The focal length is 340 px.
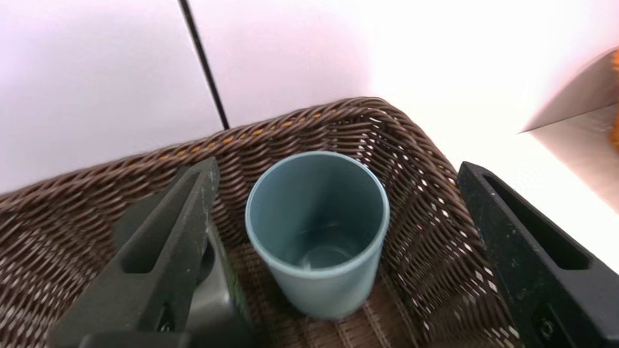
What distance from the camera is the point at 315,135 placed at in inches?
9.49

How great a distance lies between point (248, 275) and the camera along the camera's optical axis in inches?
10.60

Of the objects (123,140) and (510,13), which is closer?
(123,140)

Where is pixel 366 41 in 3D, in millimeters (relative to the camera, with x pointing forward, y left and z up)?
(220, -37, 85)

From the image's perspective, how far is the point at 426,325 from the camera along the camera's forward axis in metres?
0.227

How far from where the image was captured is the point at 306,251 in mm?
272

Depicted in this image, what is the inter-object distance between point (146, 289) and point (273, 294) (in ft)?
0.654

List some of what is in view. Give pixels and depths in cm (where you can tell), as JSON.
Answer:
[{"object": "black bottle", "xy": [222, 310], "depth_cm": 15.4}, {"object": "dark brown woven wicker basket", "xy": [422, 199], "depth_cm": 21.5}, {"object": "plain blue-grey cylindrical cup", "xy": [316, 234]}]

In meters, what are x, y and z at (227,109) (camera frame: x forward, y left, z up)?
(0.223, 0.053, 0.042)

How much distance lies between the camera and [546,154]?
1.116 ft

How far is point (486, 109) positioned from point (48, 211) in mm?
355

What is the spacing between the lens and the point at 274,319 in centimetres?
24.6

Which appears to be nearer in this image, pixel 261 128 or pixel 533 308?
pixel 533 308

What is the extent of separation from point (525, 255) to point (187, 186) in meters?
0.097

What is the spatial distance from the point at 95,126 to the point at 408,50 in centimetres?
20.7

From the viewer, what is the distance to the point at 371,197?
0.190 meters

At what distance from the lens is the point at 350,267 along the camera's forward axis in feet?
0.504

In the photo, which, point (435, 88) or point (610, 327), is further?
point (435, 88)
